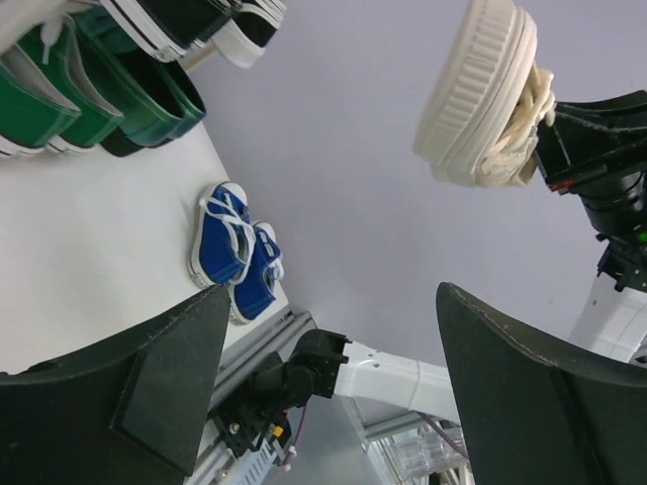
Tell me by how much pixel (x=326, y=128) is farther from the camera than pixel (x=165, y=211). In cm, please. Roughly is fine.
23 centimetres
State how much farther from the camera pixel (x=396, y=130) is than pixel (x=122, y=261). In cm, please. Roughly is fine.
30 centimetres
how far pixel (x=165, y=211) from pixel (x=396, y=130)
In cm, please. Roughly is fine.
45 centimetres
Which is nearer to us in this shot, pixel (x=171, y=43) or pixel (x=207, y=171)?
Pixel (x=171, y=43)
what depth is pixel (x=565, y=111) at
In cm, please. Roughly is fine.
34 centimetres
